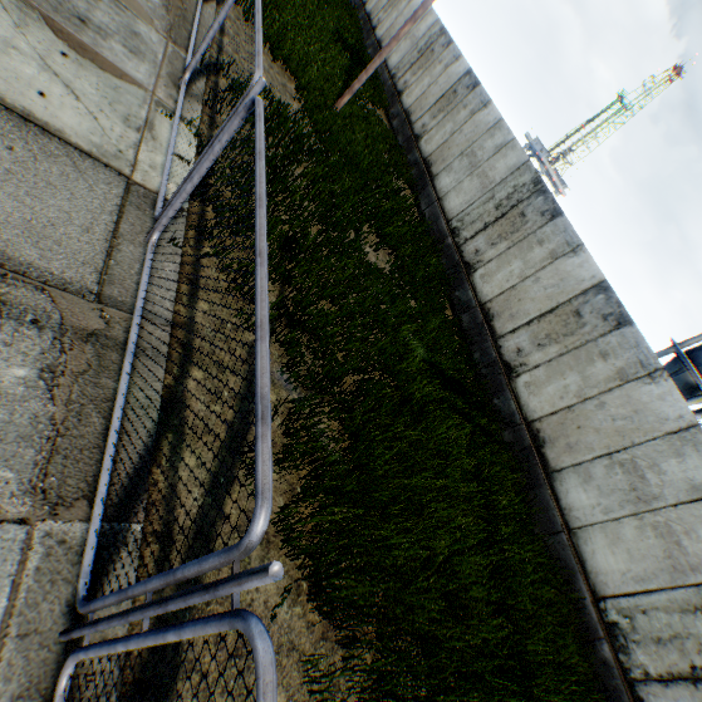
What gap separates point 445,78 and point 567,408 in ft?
47.1

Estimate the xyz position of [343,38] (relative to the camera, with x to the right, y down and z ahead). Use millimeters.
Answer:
(-284, -13454, 17769)

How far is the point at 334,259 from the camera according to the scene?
7.47 metres

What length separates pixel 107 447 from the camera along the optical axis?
10.3 ft

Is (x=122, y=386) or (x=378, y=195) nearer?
(x=122, y=386)

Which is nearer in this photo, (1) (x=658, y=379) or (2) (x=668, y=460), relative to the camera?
(2) (x=668, y=460)

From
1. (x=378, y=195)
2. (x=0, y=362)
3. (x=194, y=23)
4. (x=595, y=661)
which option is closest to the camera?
(x=0, y=362)

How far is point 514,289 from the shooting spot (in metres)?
10.9

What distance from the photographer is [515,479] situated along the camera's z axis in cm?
821

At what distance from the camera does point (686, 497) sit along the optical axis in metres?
6.95

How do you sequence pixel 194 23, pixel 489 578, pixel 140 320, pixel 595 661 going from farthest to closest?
pixel 194 23, pixel 595 661, pixel 489 578, pixel 140 320

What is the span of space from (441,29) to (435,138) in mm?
6268

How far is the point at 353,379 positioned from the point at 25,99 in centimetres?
514

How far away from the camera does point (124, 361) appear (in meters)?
3.60

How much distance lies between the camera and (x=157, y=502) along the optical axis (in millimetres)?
3545

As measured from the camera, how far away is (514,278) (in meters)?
11.0

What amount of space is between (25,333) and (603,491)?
9.41 metres

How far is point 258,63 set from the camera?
3744 millimetres

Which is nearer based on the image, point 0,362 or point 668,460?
point 0,362

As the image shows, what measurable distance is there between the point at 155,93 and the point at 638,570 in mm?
11340

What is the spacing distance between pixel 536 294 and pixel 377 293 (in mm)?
4855

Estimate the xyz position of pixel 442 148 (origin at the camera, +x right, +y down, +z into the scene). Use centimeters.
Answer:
(342, -745, 1500)

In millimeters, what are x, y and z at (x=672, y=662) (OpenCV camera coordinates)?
(5347, 5175, 6364)
